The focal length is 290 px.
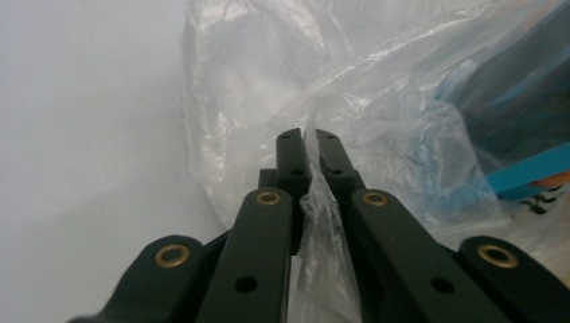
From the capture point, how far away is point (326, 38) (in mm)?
153

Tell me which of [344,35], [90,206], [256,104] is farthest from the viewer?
[344,35]

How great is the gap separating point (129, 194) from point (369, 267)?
0.308 ft

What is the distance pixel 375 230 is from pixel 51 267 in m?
0.107

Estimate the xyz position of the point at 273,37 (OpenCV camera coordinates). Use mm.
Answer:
(-6, -61, 143)

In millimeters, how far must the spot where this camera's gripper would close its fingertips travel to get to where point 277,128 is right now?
21

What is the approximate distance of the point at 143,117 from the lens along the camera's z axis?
13.0 cm

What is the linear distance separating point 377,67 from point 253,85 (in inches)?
2.40

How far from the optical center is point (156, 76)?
140mm

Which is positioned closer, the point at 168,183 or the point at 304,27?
the point at 168,183

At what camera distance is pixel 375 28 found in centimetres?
16.2

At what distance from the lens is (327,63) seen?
149 millimetres

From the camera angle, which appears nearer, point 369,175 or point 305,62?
point 369,175

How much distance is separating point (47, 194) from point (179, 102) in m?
0.061

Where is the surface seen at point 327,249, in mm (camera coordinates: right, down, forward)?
(11, 23, 77)

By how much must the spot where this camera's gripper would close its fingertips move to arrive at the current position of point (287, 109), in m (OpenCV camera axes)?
(-0.004, -0.019, 0.023)

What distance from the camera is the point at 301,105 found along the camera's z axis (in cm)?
13.0

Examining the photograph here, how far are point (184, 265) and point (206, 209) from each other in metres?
0.049

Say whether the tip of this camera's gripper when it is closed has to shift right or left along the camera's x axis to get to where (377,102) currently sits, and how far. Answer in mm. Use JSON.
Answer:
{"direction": "right", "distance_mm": 39}

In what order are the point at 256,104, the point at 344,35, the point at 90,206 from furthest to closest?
1. the point at 344,35
2. the point at 256,104
3. the point at 90,206

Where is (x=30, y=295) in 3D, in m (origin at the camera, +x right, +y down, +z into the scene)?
(-0.083, 0.043, 0.094)

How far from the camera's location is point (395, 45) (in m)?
0.143

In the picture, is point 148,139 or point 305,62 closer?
point 148,139

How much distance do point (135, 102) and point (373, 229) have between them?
11.8 cm

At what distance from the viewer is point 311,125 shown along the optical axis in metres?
0.121

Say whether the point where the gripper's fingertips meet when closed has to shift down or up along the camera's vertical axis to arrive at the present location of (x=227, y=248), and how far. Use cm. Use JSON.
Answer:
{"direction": "down", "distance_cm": 2.2}

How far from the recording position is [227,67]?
0.133m
